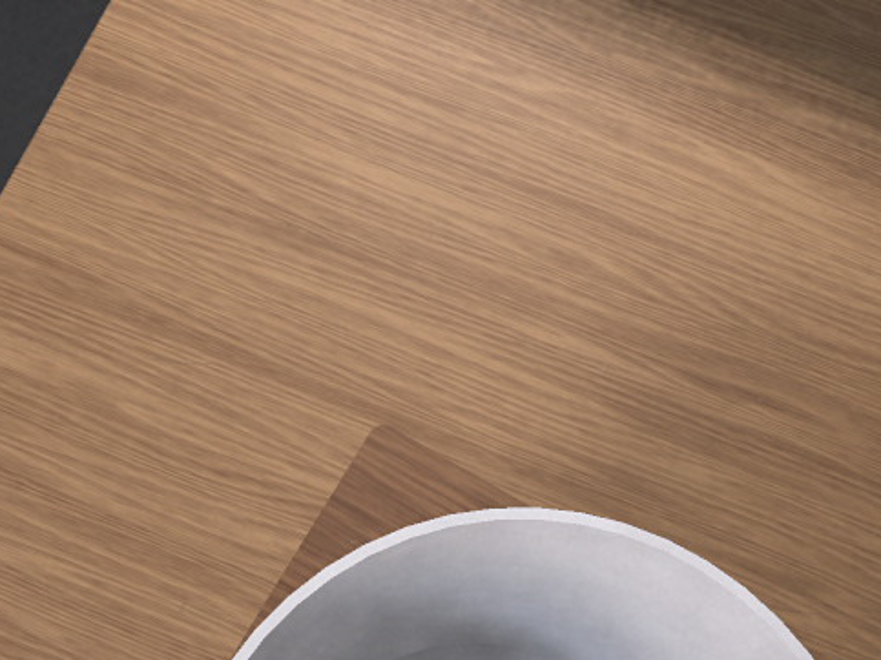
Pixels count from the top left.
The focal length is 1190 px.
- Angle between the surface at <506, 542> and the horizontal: 84°
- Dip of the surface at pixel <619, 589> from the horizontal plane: 84°
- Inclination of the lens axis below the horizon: 69°
